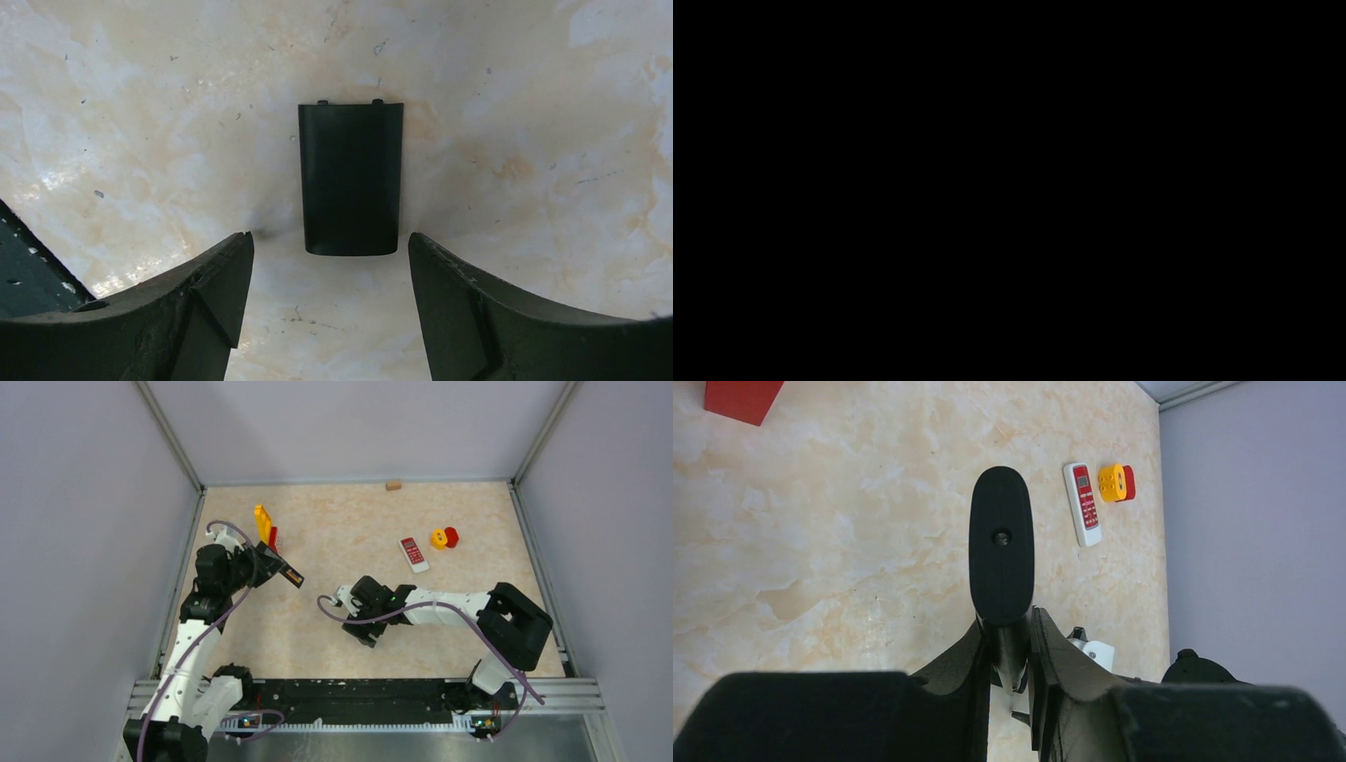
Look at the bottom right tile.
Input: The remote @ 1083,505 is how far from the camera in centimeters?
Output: 54.5
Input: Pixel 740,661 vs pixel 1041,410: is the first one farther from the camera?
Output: no
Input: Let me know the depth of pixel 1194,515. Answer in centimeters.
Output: 83.5
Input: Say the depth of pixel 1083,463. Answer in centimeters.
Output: 55.3
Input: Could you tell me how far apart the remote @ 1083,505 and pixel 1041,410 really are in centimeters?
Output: 15.5
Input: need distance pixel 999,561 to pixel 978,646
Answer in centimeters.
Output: 3.4
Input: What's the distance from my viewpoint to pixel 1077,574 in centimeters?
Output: 54.9
